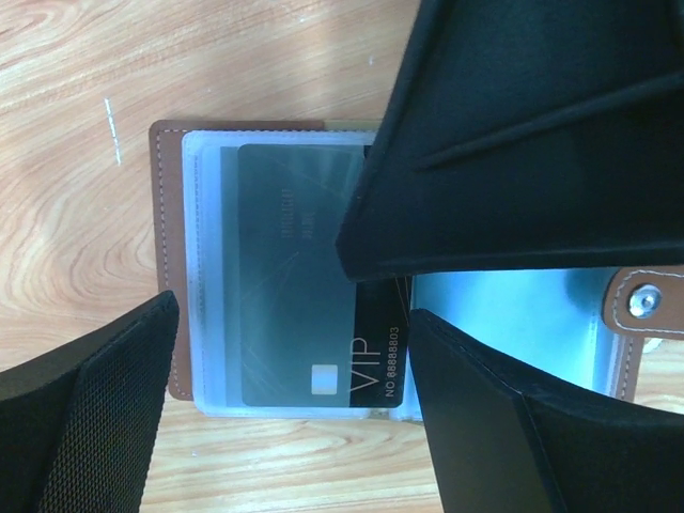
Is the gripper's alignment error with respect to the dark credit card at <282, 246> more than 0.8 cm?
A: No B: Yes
B

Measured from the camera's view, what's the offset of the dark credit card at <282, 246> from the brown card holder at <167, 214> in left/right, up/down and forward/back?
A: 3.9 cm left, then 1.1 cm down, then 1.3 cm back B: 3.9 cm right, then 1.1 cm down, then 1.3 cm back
B

